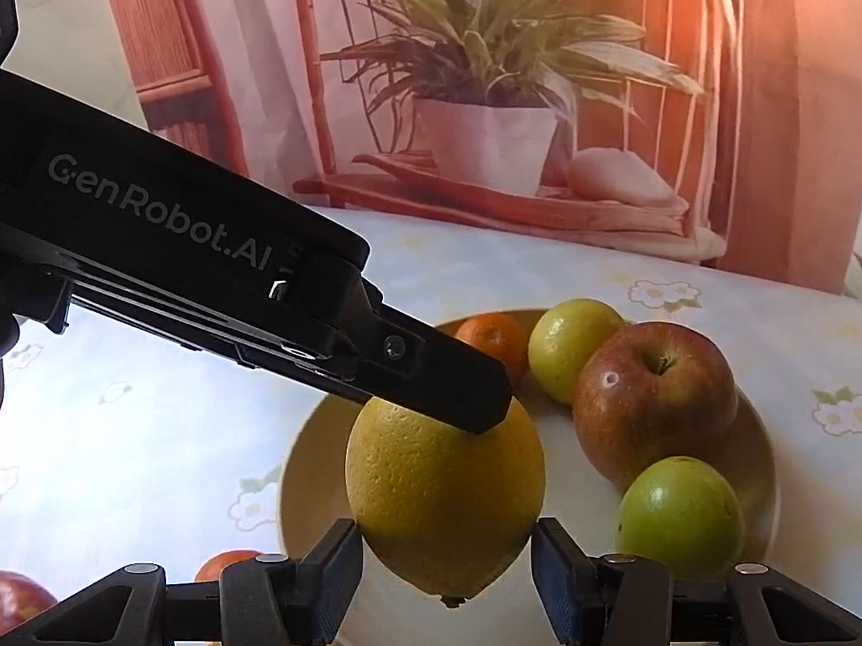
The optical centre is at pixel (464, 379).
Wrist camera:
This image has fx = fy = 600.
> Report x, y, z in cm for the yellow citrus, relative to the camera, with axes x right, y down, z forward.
[0.0, 2.1, 12.6]
